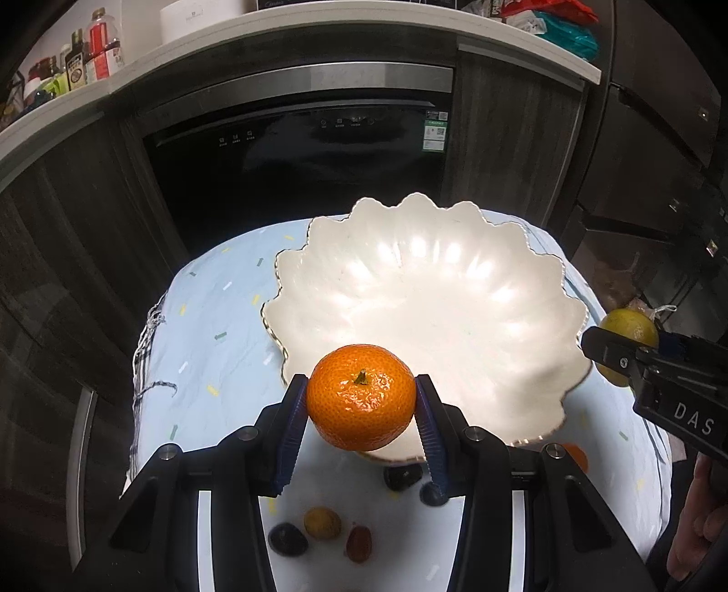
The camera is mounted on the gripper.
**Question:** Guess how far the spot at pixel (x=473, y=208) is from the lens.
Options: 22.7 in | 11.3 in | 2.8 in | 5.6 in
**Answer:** 11.3 in

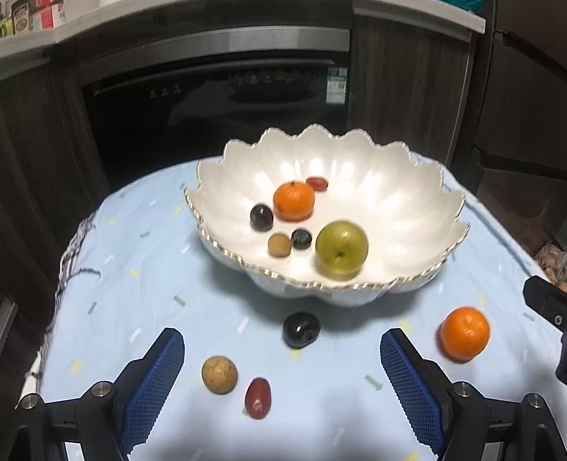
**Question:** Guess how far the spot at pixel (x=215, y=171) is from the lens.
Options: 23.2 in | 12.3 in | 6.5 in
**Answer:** 12.3 in

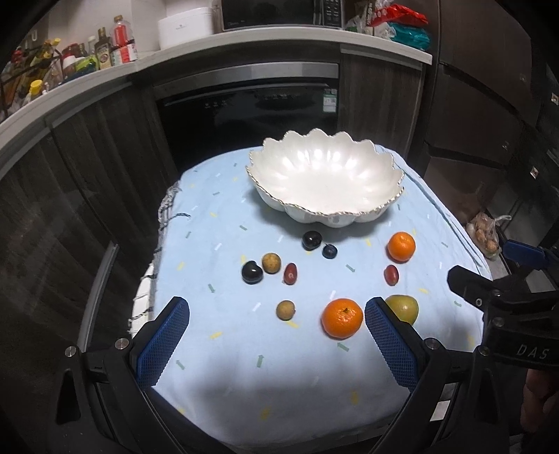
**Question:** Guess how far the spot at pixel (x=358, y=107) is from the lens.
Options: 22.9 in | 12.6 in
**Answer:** 22.9 in

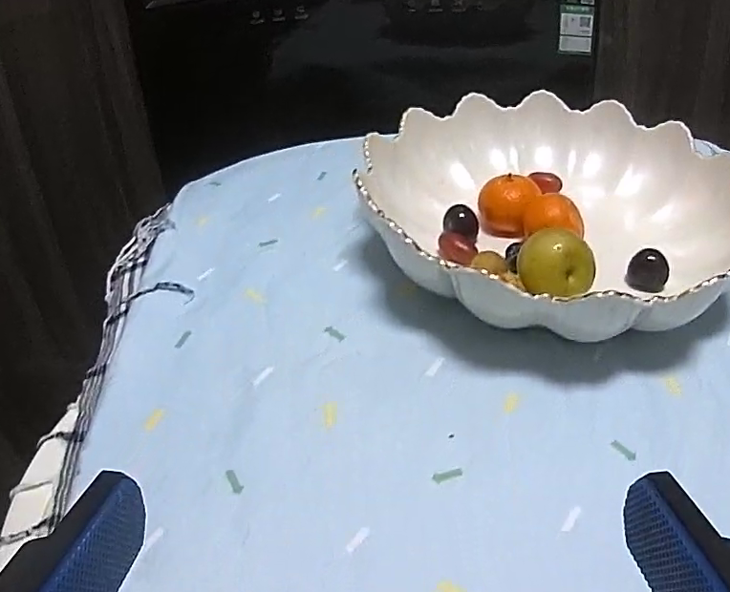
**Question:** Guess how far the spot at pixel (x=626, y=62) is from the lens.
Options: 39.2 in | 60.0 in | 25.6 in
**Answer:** 25.6 in

